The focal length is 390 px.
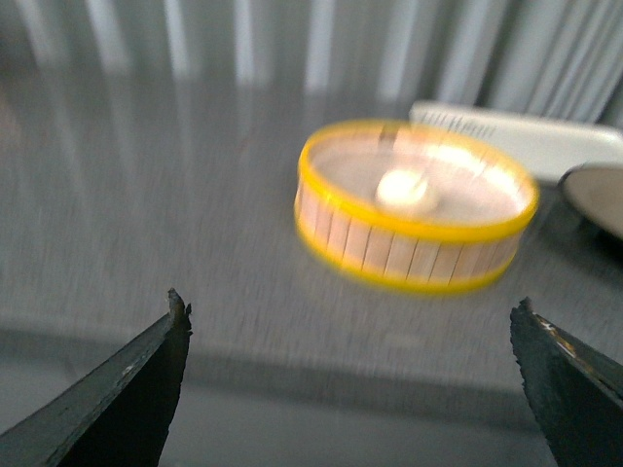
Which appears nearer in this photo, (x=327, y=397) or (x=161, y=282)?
(x=327, y=397)

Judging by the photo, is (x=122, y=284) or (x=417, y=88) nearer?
(x=122, y=284)

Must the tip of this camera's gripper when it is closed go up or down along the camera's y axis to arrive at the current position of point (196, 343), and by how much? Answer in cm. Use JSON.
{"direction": "down", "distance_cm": 4.7}

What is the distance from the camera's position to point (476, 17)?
2.248ft

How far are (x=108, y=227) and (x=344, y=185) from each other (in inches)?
8.45

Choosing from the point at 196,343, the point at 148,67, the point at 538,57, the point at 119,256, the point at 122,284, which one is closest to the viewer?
the point at 196,343

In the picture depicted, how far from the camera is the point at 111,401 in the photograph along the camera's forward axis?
66 mm

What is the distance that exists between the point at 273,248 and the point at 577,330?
24.1 cm

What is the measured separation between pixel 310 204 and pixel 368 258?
73mm

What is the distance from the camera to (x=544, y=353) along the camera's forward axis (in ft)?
0.28

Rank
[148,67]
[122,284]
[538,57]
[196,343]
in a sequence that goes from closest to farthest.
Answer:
[196,343] → [122,284] → [538,57] → [148,67]

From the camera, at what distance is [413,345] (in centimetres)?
26.2

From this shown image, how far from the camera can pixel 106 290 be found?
0.28 metres

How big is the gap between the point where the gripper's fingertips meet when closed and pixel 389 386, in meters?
0.18

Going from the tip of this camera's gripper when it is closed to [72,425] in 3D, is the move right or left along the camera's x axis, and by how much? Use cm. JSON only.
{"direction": "left", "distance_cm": 4.7}

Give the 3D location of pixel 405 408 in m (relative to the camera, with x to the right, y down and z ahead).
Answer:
(0.064, 0.114, 0.262)

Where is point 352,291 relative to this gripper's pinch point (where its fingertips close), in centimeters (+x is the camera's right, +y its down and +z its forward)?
(2.3, 1.8, 19.5)

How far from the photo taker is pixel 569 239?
1.248 ft

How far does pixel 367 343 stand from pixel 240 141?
1.133 feet

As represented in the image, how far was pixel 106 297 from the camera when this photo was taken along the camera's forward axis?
274 millimetres

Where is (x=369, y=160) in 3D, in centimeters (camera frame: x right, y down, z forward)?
(6.3, -8.5, 41.8)

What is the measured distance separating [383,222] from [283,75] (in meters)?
0.62

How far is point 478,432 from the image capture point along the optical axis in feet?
0.84

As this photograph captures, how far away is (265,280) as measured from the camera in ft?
0.98

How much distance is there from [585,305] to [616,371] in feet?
0.93

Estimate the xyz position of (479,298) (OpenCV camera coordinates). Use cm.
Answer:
(13.2, 4.6, 30.3)
